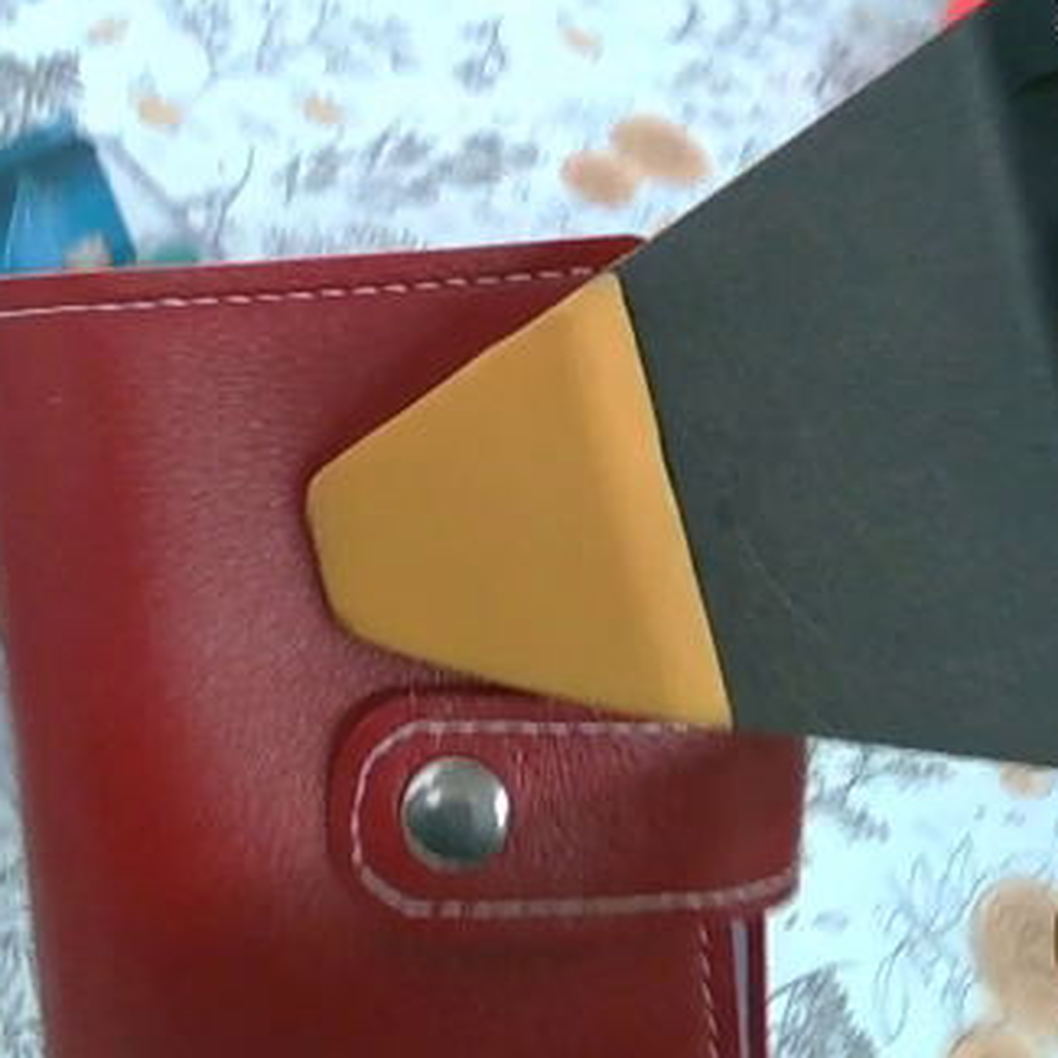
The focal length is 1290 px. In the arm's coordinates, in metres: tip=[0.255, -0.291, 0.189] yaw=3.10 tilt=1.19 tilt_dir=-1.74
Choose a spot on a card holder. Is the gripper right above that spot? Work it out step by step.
Card holder: at (200, 932)
Going straight down, the gripper lands at: (332, 1022)
Gap right in the image ≈ -0.013 m
Gap up in the image ≈ 0.006 m
Image right, in the arm's axes = (cos(yaw), sin(yaw)) = (cos(3.10), sin(3.10)) = (-0.999, 0.042)
Image up, in the arm's axes = (-sin(yaw), cos(yaw)) = (-0.042, -0.999)
Move = gap right * image right + gap up * image up = -0.013 * (-0.999, 0.042) + 0.006 * (-0.042, -0.999) = (0.013, -0.007) m
New position = tip + move = (0.255, -0.291) + (0.013, -0.007) = (0.268, -0.298) m
Distance to move = sqrt(0.013^2 + (-0.007)^2) = 0.015 m
Lined up (within 0.02 m)? 0.015 < 0.02, so yes
